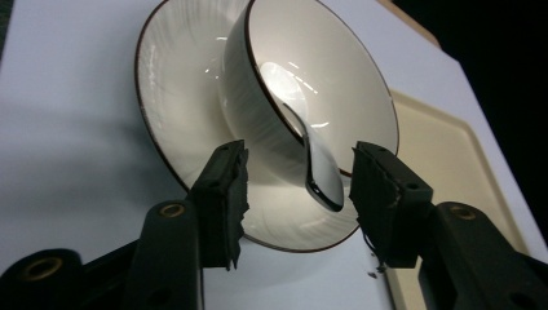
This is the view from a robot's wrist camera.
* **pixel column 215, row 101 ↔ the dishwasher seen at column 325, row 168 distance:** not in the image
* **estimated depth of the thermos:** no thermos in this image
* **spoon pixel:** column 310, row 155
